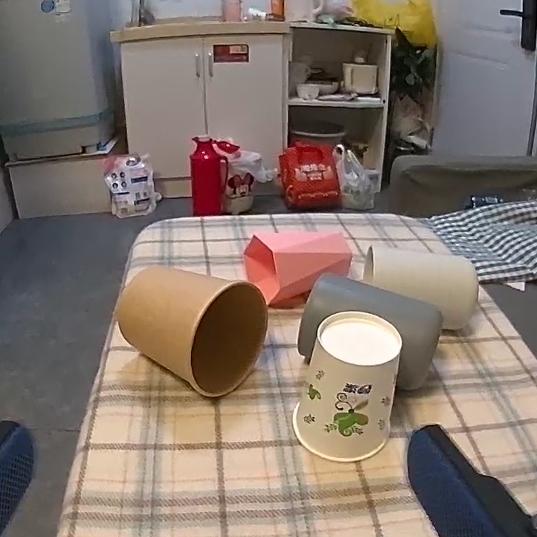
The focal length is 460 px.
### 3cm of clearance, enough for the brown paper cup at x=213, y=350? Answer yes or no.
No.

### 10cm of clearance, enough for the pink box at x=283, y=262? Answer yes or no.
Yes.

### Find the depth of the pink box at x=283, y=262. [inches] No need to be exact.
Roughly 16in from the viewpoint.

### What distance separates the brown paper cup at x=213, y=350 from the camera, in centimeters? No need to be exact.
About 38cm from the camera.

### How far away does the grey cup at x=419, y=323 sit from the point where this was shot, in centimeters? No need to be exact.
Approximately 31cm.

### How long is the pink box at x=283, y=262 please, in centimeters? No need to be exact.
11cm or so.

